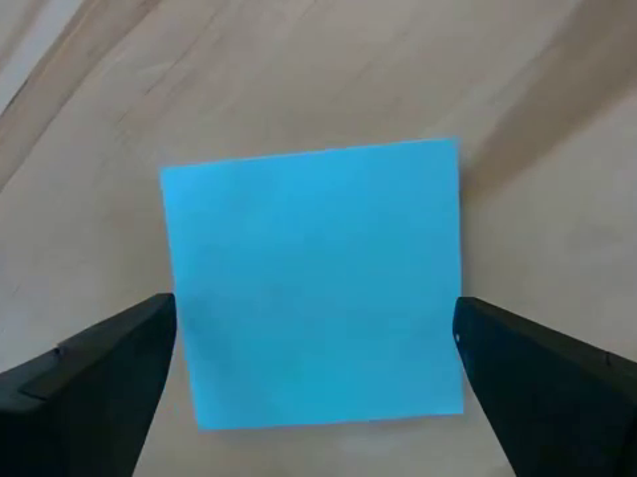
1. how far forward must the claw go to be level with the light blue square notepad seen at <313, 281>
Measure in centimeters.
Along the gripper's pointing direction, the light blue square notepad seen at <313, 281> lies ahead of the fingertips by 0.7 centimeters.
